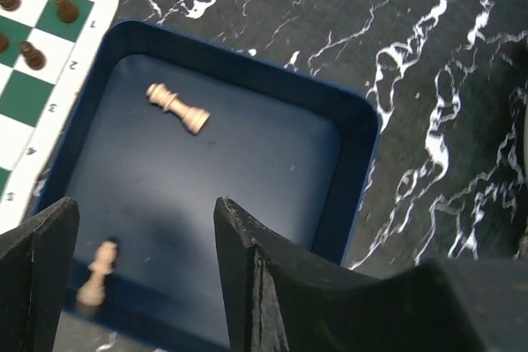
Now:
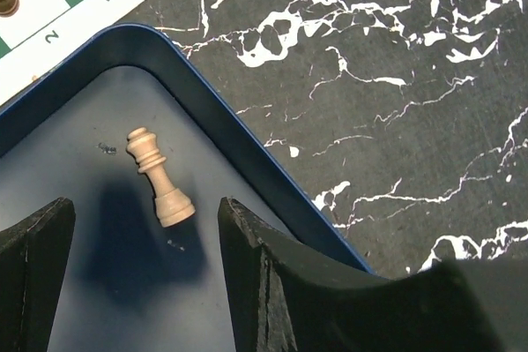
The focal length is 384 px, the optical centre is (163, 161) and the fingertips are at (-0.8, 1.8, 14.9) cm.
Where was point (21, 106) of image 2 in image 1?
[79, 112]
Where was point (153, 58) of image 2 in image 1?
[140, 40]
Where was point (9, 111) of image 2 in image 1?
[74, 119]
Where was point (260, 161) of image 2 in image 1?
[242, 63]
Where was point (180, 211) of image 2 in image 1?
[200, 118]
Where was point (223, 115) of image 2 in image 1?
[201, 48]
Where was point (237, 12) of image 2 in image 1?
out of view
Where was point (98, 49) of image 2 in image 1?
[106, 52]
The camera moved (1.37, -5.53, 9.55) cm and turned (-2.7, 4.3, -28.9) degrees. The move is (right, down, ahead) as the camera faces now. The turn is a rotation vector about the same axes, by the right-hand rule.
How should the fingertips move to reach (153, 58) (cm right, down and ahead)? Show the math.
Match in image 1: (140, 40)
Lens distortion: small
With the camera's turn undone = (140, 40) rotated by (2.7, -4.3, 28.9) degrees = (179, 17)
Disparity in y = 17 - 58 = -41 px
Pixels from centre = 17 - 161 = -144 px
Depth = (focal length * move down - pixels from centre * move ahead) / disparity = (384 * (-5.53) - (-144) * 9.55) / (-41) = (-2123.52 - (-1375.2)) / (-41) = -748.32 / (-41) = 18.3 cm
Right of the camera = (x - centre x) * depth / focal length = (153 - 163) * 18.3 / 384 = -0.5 cm
Down from the camera = (y - centre y) * depth / focal length = (58 - 161) * 18.3 / 384 = -4.9 cm
From the fingertips = (right, down, depth) - fingertips = (-0.5, -4.9, 18.3) - (-0.8, 1.8, 14.9) = (0.3, -6.7, 3.4) cm
Between the fingers? no
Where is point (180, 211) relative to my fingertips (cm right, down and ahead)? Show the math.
Match in image 1: (200, 118)
Lens distortion: small
With the camera's turn undone = (200, 118) rotated by (2.7, -4.3, 28.9) degrees = (193, 117)
Disparity in y = 117 - 211 = -94 px
Pixels from centre = 117 - 161 = -44 px
Depth = (focal length * move down - pixels from centre * move ahead) / disparity = (384 * (-5.53) - (-44) * 9.55) / (-94) = (-2123.52 - (-420.2)) / (-94) = -1703.32 / (-94) = 18.1 cm
Right of the camera = (x - centre x) * depth / focal length = (180 - 163) * 18.1 / 384 = 0.8 cm
Down from the camera = (y - centre y) * depth / focal length = (211 - 161) * 18.1 / 384 = 2.4 cm
From the fingertips = (right, down, depth) - fingertips = (0.8, 2.4, 18.1) - (-0.8, 1.8, 14.9) = (1.6, 0.6, 3.2) cm
Between the fingers? no
